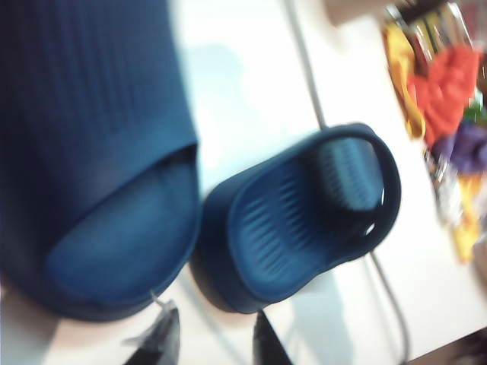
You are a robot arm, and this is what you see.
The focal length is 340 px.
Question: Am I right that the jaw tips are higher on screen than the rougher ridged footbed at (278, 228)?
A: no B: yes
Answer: A

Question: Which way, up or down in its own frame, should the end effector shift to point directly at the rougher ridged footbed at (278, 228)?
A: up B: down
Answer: B

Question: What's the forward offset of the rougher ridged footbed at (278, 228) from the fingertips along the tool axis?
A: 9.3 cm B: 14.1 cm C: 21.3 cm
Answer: B

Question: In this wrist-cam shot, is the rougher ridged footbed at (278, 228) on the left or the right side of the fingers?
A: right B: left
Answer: A

